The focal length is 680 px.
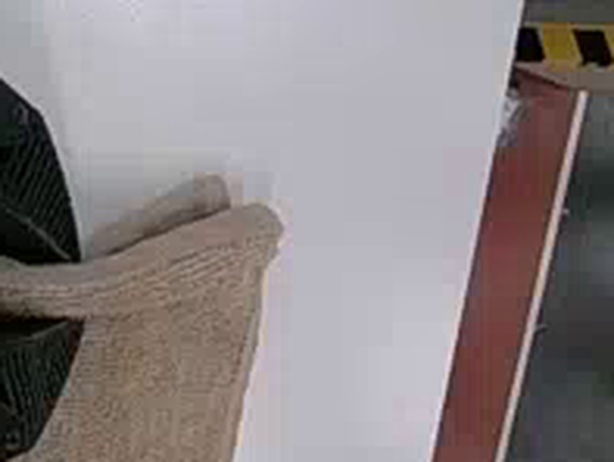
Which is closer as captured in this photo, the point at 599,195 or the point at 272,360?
the point at 272,360

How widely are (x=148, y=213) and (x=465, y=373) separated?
249.1 cm

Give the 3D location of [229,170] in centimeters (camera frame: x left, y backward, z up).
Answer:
(2.9, -24.9, 2.2)

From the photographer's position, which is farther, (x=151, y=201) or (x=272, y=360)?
(x=272, y=360)

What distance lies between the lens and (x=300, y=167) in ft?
0.911

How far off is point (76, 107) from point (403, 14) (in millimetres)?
164

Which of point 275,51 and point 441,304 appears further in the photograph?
point 441,304

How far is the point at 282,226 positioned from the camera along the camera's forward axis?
0.832 feet

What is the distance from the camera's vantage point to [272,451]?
0.308m

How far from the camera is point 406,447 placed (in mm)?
403

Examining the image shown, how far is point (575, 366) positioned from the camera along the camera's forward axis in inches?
143.22

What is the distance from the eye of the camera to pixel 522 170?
2541 millimetres

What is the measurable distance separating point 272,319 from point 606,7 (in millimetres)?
1790

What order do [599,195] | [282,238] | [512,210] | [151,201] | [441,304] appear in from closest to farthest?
[151,201] → [282,238] → [441,304] → [512,210] → [599,195]

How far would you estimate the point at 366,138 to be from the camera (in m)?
0.306

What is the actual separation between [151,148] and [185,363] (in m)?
0.078

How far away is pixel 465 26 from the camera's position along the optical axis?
0.344 metres

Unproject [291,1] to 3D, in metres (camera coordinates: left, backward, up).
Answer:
(0.006, -0.253, 0.084)

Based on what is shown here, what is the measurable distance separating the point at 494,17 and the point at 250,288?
21.1 cm

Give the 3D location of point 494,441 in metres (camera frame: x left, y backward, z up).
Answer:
(-0.833, -2.958, -0.939)

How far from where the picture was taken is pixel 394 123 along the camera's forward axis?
31.9 cm

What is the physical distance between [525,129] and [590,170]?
83.3cm

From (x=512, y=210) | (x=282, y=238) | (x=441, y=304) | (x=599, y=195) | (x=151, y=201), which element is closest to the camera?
(x=151, y=201)
